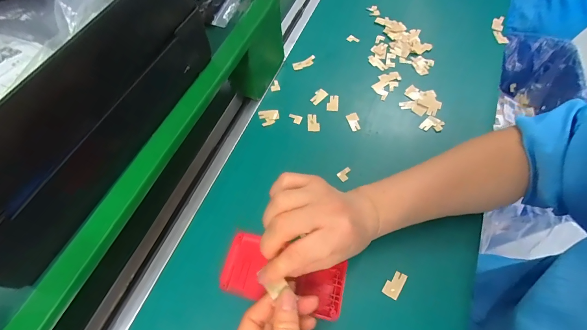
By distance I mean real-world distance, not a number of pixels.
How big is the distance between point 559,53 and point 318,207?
760mm

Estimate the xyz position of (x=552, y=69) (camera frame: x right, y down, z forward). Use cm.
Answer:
(57.0, -21.0, 67.6)

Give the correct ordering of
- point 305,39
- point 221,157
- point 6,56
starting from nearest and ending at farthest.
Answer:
1. point 6,56
2. point 221,157
3. point 305,39

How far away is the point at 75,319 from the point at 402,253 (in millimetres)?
359

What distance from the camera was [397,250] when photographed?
0.38 metres

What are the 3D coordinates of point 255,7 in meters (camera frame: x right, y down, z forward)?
(-0.046, -0.190, 0.371)

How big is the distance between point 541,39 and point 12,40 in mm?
881

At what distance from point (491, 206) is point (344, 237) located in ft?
0.60

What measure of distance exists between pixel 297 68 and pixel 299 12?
0.13 m

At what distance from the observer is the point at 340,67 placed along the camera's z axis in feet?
1.50

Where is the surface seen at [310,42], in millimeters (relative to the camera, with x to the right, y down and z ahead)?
(26, -190, 475)

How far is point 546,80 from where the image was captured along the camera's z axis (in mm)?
686

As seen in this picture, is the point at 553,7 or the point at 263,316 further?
the point at 553,7

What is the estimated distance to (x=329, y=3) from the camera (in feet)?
1.76

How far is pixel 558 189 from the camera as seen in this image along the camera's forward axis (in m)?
0.28

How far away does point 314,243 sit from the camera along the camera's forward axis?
0.750ft

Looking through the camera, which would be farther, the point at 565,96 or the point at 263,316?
the point at 565,96

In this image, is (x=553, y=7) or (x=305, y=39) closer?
(x=305, y=39)

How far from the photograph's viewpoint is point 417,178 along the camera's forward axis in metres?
0.31

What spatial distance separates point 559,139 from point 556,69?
1.800 feet

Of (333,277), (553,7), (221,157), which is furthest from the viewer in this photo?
(553,7)

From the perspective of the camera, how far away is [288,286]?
0.24 meters

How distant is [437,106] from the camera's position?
41.6cm
